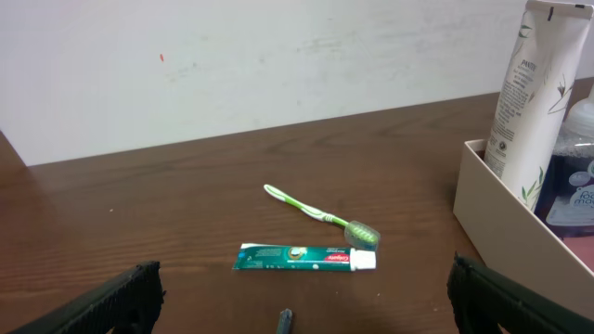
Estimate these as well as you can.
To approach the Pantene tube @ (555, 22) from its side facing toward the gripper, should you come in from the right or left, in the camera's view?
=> left
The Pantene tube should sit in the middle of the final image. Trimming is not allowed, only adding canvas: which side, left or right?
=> right
